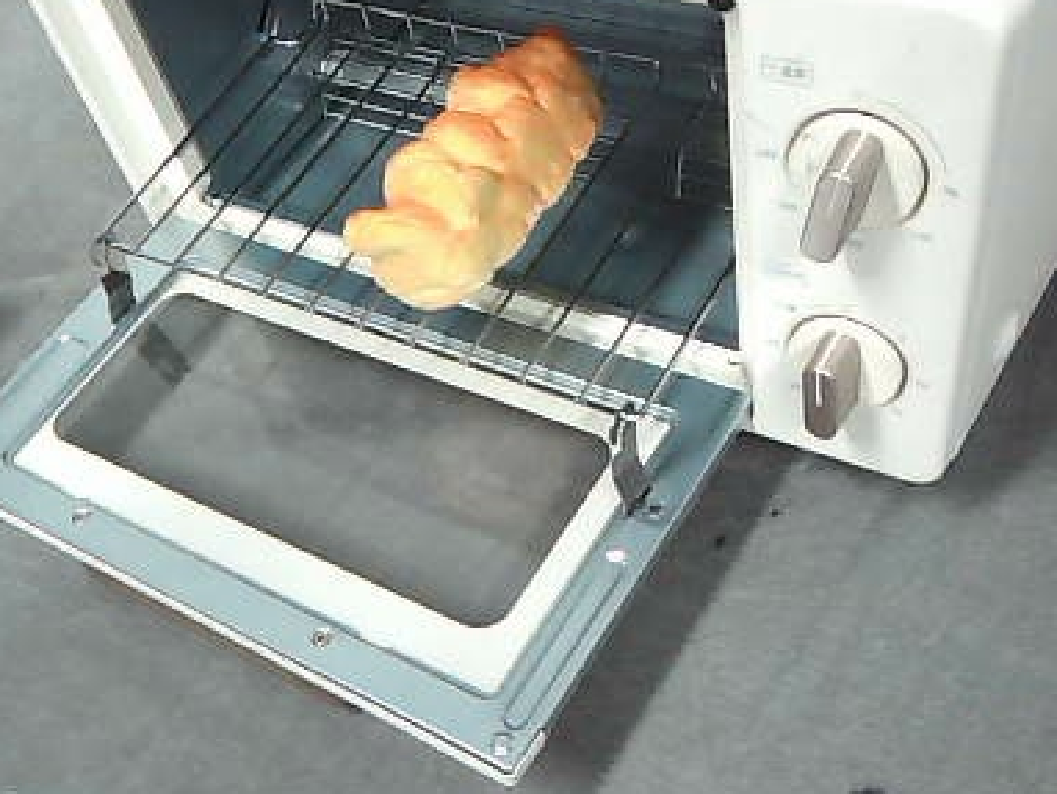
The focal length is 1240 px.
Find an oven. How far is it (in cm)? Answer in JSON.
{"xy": [980, 125], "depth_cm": 29.8}
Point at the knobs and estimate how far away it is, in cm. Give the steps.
Pixel: (834, 178)
Edges: (815, 121), (874, 224)
Size in pixels = sqrt((874 - 815)^2 + (224 - 121)^2) = 119 px
True size: about 3.3 cm
Distance from the camera = focal length * true size / size in pixels = 1240 * 3.3 / 119 = 34.4 cm
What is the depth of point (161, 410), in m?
0.561
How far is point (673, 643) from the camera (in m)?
0.435
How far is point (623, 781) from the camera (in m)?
0.410
